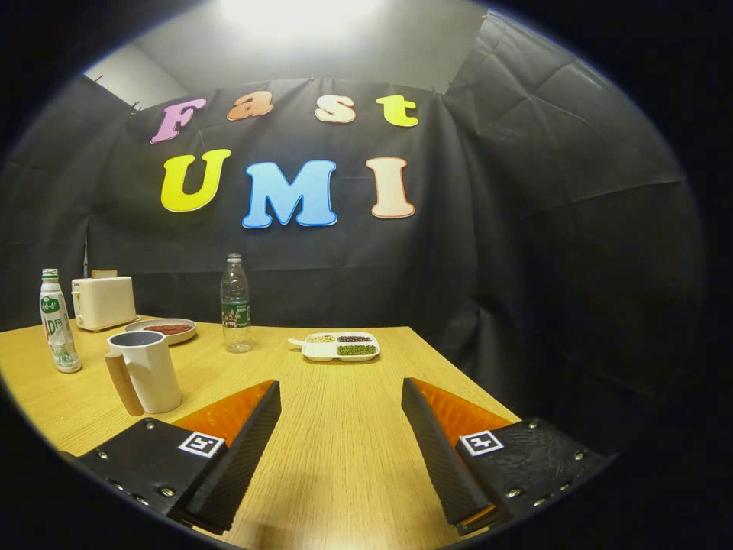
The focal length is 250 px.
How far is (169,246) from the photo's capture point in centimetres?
75.9

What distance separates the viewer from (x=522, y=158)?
603mm

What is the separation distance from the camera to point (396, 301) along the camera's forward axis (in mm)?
876

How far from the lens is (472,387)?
29.3 cm

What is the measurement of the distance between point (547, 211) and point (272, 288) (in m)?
0.943

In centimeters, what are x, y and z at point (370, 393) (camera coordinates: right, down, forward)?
(0.8, 18.0, 29.8)

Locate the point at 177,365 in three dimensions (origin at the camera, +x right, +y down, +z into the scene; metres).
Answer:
(-0.339, 0.186, 0.328)

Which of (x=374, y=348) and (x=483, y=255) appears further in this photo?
(x=483, y=255)

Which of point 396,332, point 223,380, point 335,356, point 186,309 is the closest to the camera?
point 223,380

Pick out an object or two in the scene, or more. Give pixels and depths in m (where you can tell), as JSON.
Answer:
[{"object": "divided snack tray", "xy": [339, 347], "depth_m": 0.465}, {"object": "toaster", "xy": [104, 303]}, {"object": "bright lamp", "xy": [301, 11]}, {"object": "wooden table", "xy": [339, 427], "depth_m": 0.211}, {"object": "counter", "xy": [339, 457], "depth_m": 0.158}]

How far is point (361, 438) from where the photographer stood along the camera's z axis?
19.3cm

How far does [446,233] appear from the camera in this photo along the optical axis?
34.10 inches

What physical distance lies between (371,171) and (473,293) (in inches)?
25.01

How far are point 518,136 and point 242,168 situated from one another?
102.6cm

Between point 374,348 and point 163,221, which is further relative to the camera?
point 163,221

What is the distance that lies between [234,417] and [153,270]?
103.2 centimetres

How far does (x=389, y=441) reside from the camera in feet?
0.610

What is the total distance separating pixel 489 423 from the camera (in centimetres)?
8.4
